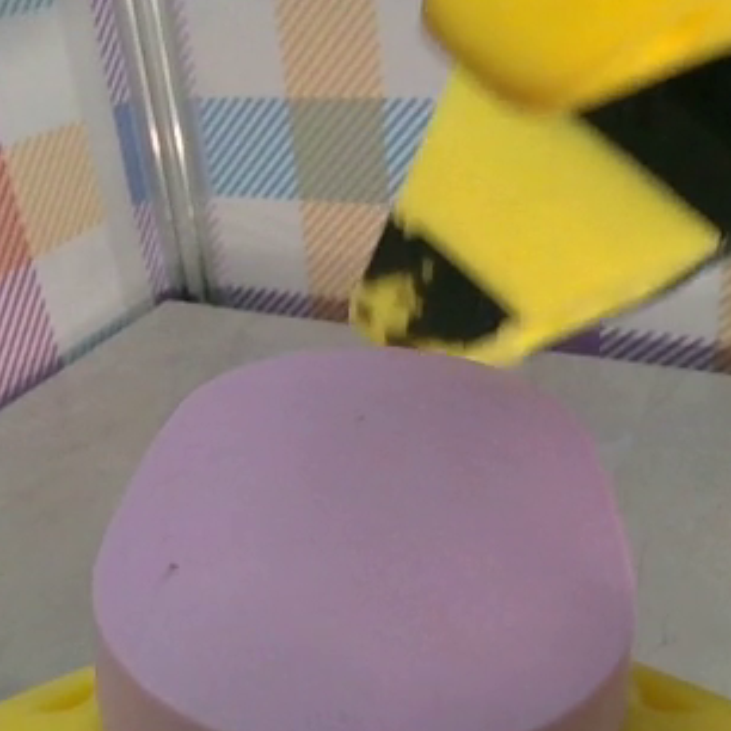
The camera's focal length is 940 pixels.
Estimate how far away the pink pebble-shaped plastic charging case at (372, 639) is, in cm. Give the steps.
Real size ≈ 3.3 cm
Edges: (101, 639), (629, 639)
Size in the image = 629 − 101 = 528 px
Depth = focal length × real size ÷ size in the image = 940 × 3.3 ÷ 528 = 5.9 cm
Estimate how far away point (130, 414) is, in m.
0.656
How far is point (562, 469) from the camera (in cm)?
7.3
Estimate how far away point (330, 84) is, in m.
0.758
